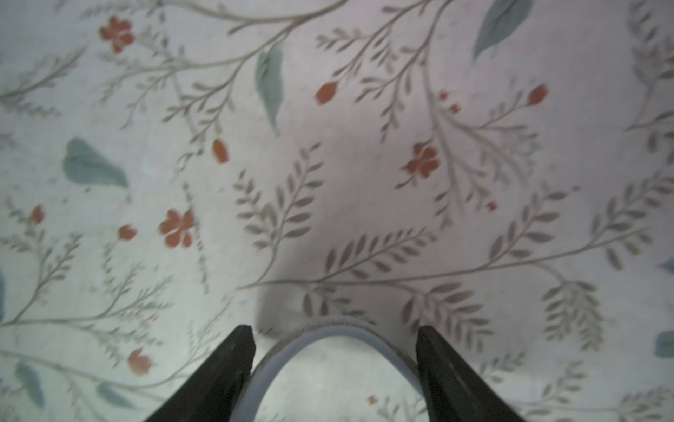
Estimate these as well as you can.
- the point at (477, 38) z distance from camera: 95 mm
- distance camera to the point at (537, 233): 97 mm
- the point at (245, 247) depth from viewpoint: 103 mm
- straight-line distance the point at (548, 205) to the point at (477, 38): 70 mm
